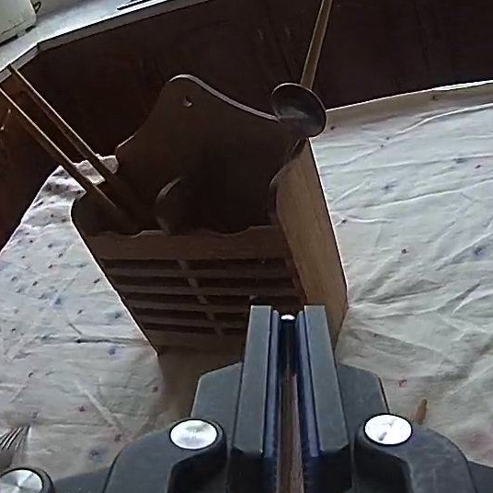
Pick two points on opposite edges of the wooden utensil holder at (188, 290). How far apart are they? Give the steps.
Real size ≈ 15.5 cm
Edge pixels: (115, 289), (334, 238)
Size in the image = √((334 - 115)² + (289 - 238)²) = 225 px
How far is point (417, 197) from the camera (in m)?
0.483
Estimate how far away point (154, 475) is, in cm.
7.0
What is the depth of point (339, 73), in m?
1.424
